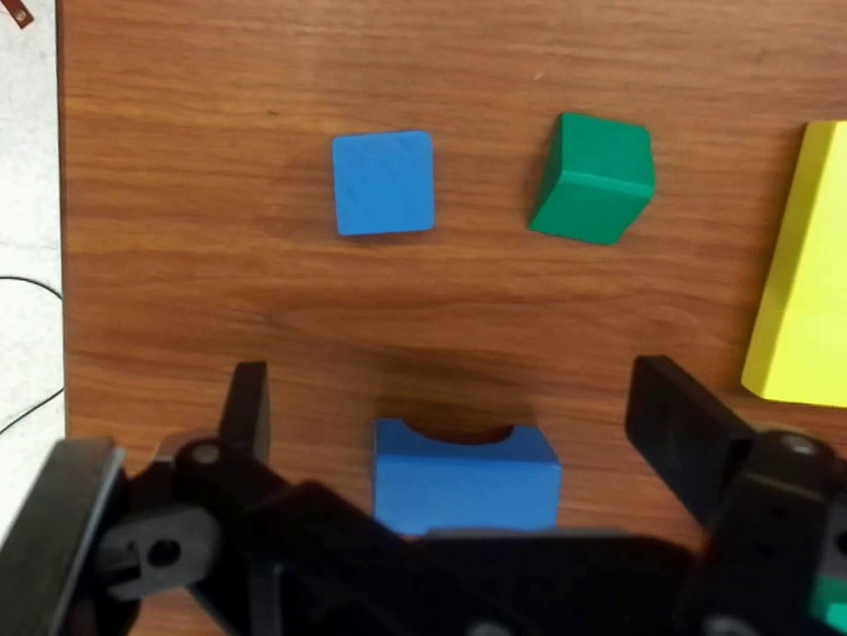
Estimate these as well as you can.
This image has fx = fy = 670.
The real-world width of the blue block near x=385, y=196 is close to 2.9 cm.
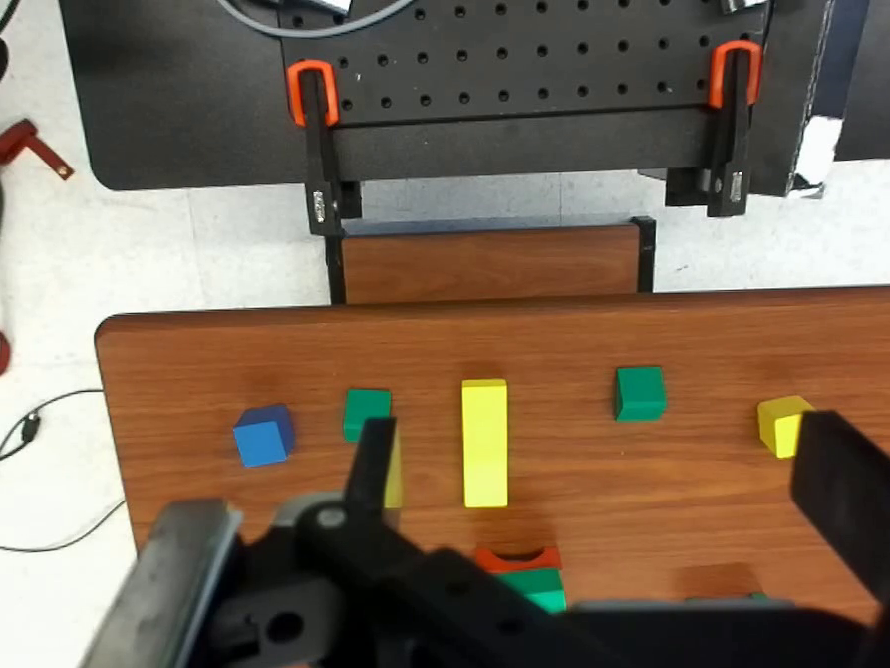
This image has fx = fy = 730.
The real-world width of the green block near x=638, y=380 is close to 3.3 cm.
